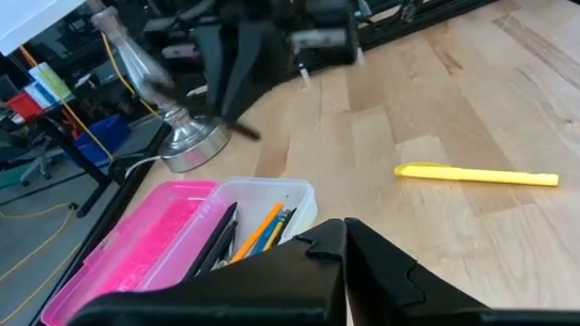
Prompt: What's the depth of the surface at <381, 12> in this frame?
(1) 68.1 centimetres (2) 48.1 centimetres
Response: 1

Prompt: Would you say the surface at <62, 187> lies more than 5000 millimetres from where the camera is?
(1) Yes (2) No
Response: 2

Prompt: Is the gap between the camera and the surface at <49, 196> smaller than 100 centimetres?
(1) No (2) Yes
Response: 1

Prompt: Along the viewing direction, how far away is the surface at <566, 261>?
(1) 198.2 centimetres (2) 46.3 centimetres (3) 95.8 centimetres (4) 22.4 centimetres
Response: 4

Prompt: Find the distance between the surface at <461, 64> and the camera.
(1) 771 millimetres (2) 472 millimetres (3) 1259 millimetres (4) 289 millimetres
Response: 2

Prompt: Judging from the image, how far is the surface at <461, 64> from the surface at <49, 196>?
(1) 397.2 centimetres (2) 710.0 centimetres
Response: 1

